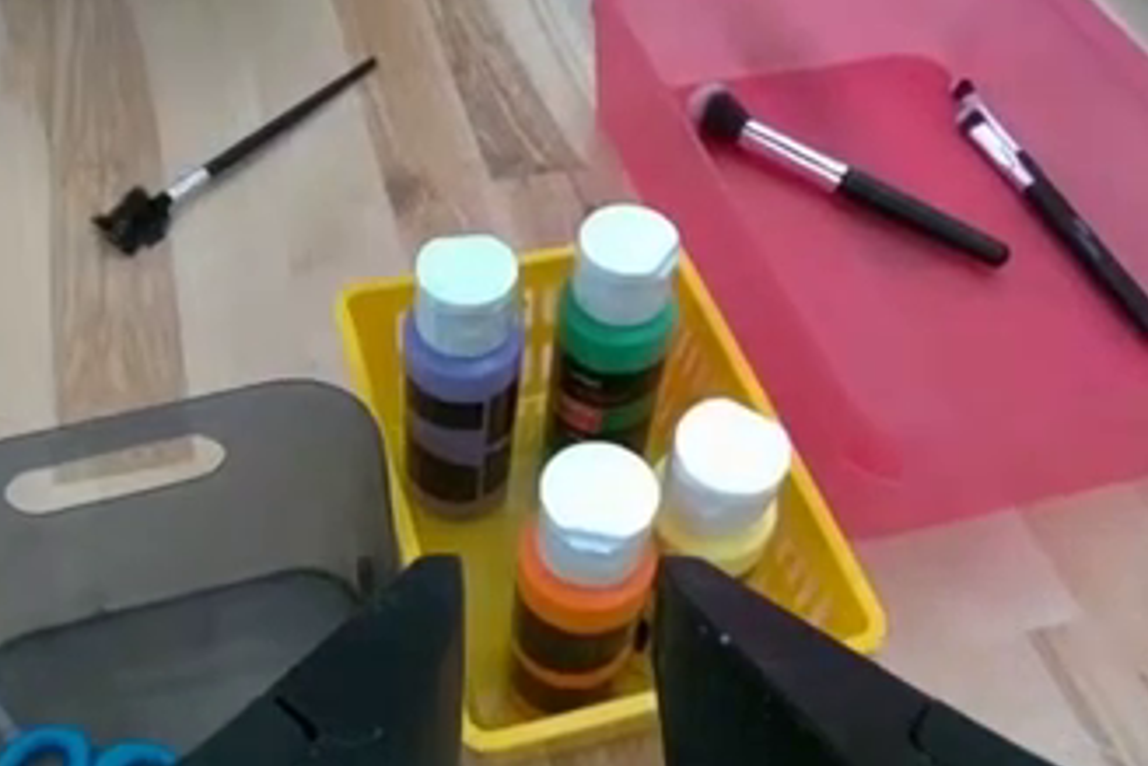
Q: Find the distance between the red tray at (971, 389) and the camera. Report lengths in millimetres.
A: Around 409 mm.
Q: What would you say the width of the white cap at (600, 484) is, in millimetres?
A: That'd be about 24 mm.
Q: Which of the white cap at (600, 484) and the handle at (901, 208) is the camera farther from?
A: The handle is farther.
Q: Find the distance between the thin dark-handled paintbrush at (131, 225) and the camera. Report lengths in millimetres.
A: Approximately 443 mm.
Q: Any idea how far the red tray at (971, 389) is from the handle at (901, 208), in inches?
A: 3.3 in
